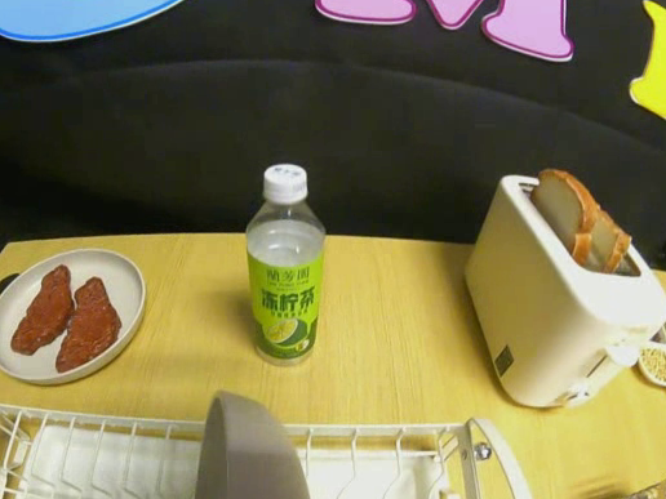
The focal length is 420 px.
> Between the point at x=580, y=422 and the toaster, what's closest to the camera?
toaster
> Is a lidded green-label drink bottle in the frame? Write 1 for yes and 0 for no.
1
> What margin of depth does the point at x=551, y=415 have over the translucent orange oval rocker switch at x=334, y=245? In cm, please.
Translucent orange oval rocker switch not visible.
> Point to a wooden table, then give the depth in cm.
x=398, y=339, 44.0 centimetres
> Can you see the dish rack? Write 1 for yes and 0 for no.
1
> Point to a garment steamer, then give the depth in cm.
Not in this picture.
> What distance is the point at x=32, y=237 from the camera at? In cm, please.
56.8
